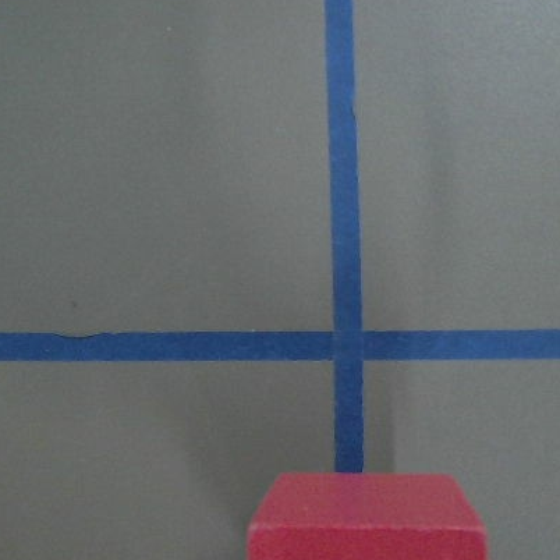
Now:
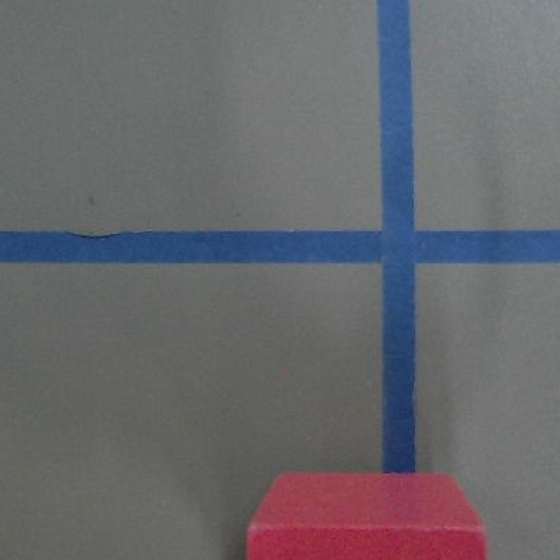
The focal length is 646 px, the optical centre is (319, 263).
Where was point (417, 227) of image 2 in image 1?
[364, 328]
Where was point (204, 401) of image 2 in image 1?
[176, 486]
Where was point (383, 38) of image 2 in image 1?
[333, 157]
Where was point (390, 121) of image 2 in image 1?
[340, 233]
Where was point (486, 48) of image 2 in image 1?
[425, 166]
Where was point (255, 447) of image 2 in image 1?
[222, 527]
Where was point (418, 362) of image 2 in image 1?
[366, 449]
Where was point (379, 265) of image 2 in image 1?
[331, 362]
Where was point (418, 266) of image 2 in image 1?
[365, 363]
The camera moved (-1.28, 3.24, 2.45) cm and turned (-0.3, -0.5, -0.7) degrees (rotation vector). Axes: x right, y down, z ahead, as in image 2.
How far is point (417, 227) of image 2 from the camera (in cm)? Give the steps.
Same point in image 1: (364, 328)
Lens distortion: small
With the camera's turn undone = (364, 328) rotated by (0.3, 0.5, 0.7) degrees = (369, 325)
Shift in y = 325 - 227 = 98 px
Pixels from centre = 325 - 263 = 62 px
Depth = (focal length * move down - pixels from centre * move ahead) / shift = (646 * 3.24 - 62 * 2.45) / 98 = (2093.04 - 151.9) / 98 = 1941.14 / 98 = 19.8 cm
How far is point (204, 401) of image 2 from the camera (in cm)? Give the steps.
Same point in image 1: (176, 486)
Lens distortion: small
With the camera's turn undone = (176, 486) rotated by (0.3, 0.5, 0.7) degrees = (179, 480)
Shift in y = 480 - 401 = 79 px
Pixels from centre = 480 - 263 = 217 px
Depth = (focal length * move down - pixels from centre * move ahead) / shift = (646 * 3.24 - 217 * 2.45) / 79 = (2093.04 - 531.65) / 79 = 1561.39 / 79 = 19.8 cm
